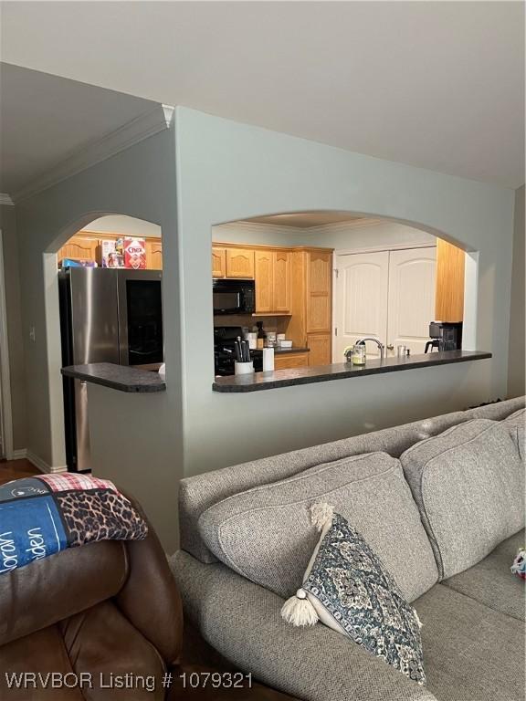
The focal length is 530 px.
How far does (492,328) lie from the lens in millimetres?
4211

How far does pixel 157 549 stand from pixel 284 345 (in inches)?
189

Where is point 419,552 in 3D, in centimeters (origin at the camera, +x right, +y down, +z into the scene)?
(53, 69, 181)

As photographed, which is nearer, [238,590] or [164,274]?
[238,590]

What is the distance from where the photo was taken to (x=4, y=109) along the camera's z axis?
2.51 meters

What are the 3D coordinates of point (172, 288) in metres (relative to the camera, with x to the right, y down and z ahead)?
(-0.44, -0.30, 2.57)

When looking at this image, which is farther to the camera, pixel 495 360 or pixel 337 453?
pixel 495 360

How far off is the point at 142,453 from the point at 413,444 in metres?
1.46

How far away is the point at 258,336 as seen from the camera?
636cm

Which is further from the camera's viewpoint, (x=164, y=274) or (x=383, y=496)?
(x=164, y=274)

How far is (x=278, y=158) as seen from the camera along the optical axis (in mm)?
2807

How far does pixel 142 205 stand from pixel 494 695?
7.94ft

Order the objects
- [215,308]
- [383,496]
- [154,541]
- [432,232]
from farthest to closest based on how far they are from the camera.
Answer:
[215,308]
[432,232]
[383,496]
[154,541]

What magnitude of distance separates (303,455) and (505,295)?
3.02m

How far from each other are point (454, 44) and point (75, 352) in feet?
10.8

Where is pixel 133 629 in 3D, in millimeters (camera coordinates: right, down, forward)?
(-289, 624, 1194)

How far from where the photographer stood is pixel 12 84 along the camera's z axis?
2223 millimetres

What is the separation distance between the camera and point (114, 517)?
45.9 inches

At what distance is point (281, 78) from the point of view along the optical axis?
7.24 feet

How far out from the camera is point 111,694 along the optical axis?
41.8 inches

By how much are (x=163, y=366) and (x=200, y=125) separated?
1.21m

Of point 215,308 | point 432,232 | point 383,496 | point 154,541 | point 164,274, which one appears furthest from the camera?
point 215,308

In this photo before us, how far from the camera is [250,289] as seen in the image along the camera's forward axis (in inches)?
228
